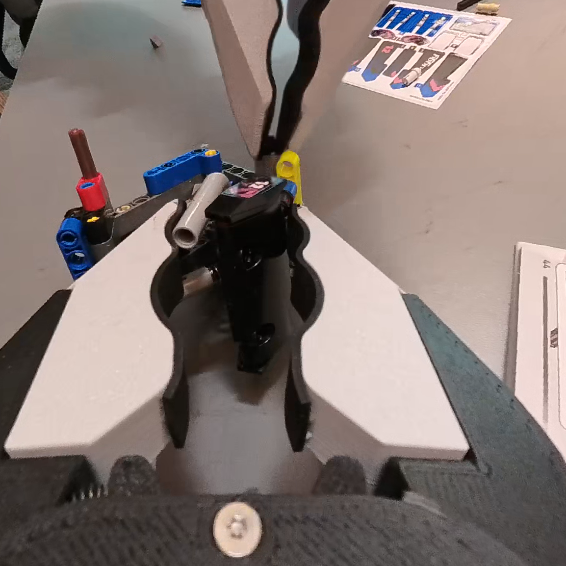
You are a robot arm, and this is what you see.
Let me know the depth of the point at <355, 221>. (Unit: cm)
19.8 cm
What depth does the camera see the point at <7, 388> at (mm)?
68 mm
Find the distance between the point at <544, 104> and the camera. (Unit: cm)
21.0 cm
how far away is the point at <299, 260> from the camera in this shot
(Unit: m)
0.105 m
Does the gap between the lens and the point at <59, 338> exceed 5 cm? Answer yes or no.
yes
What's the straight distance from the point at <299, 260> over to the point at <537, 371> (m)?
0.096 m
